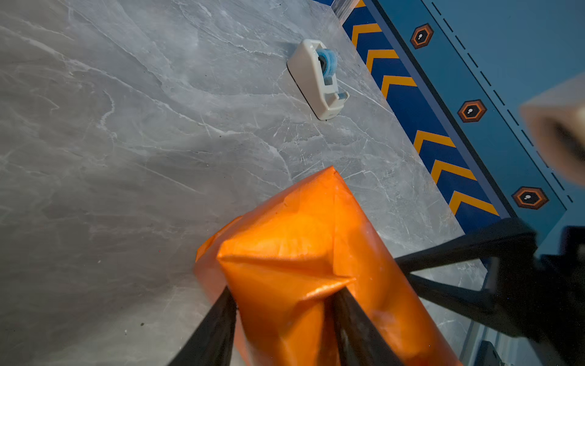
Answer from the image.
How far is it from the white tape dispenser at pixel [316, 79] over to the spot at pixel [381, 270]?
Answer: 29.2 centimetres
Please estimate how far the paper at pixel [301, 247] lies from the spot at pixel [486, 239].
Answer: That's roughly 11.4 centimetres.
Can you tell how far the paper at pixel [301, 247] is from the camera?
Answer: The paper at pixel [301, 247] sits about 9.2 centimetres away.
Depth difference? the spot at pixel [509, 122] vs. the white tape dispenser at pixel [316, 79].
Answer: That's about 8.3 centimetres.
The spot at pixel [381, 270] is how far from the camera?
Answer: Its depth is about 11.0 centimetres.
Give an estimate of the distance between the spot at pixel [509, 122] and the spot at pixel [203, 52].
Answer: ~58.1 centimetres
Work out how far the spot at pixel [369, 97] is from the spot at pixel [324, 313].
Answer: Approximately 47.4 centimetres.
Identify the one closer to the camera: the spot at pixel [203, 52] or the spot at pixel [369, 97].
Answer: The spot at pixel [203, 52] is nearer.
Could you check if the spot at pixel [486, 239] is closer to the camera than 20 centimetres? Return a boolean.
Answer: true
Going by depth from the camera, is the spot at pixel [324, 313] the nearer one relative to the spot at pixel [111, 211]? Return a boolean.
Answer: true
